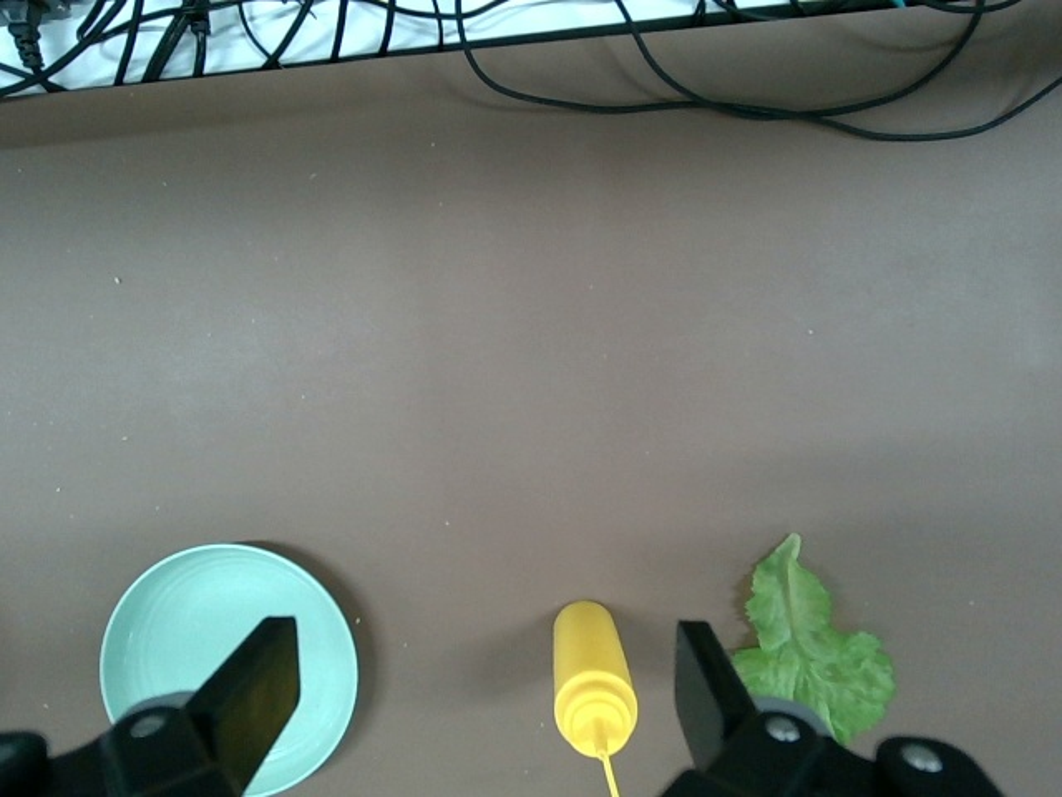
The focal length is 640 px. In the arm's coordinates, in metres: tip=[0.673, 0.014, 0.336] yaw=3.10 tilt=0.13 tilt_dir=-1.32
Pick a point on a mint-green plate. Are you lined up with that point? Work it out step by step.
Mint-green plate: at (193, 606)
Where the gripper would land: (534, 482)
Error right in the image ≈ -0.271 m
Error up in the image ≈ -0.097 m
Image right, in the arm's axes = (cos(yaw), sin(yaw)) = (cos(3.10), sin(3.10)) = (-0.999, 0.042)
Image up, in the arm's axes = (-sin(yaw), cos(yaw)) = (-0.042, -0.999)
Move = error right * image right + error up * image up = -0.271 * (-0.999, 0.042) + (-0.097) * (-0.042, -0.999) = (0.275, 0.086) m
Goal = tip + move = (0.673, 0.014) + (0.275, 0.086) = (0.948, 0.100) m
Length of the move = sqrt(0.275^2 + 0.086^2) = 0.288 m
Lined up (within 0.02 m)? 0.288 >= 0.02, so no
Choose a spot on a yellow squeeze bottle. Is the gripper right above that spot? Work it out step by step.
Yellow squeeze bottle: at (594, 704)
Where the gripper would land: (534, 482)
Error right in the image ≈ 0.036 m
Error up in the image ≈ -0.107 m
Image right, in the arm's axes = (cos(yaw), sin(yaw)) = (cos(3.10), sin(3.10)) = (-0.999, 0.042)
Image up, in the arm's axes = (-sin(yaw), cos(yaw)) = (-0.042, -0.999)
Move = error right * image right + error up * image up = 0.036 * (-0.999, 0.042) + (-0.107) * (-0.042, -0.999) = (-0.031, 0.108) m
Goal = tip + move = (0.673, 0.014) + (-0.031, 0.108) = (0.642, 0.122) m
Length of the move = sqrt((-0.031)^2 + 0.108^2) = 0.112 m
Lined up (within 0.02 m)? 0.112 >= 0.02, so no
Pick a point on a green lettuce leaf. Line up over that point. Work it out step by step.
Green lettuce leaf: at (817, 664)
Where the gripper would land: (534, 482)
Error right in the image ≈ 0.214 m
Error up in the image ≈ -0.139 m
Image right, in the arm's axes = (cos(yaw), sin(yaw)) = (cos(3.10), sin(3.10)) = (-0.999, 0.042)
Image up, in the arm's axes = (-sin(yaw), cos(yaw)) = (-0.042, -0.999)
Move = error right * image right + error up * image up = 0.214 * (-0.999, 0.042) + (-0.139) * (-0.042, -0.999) = (-0.208, 0.148) m
Goal = tip + move = (0.673, 0.014) + (-0.208, 0.148) = (0.465, 0.162) m
Length of the move = sqrt((-0.208)^2 + 0.148^2) = 0.255 m
Lined up before the move (within 0.02 m)? 0.255 >= 0.02, so no
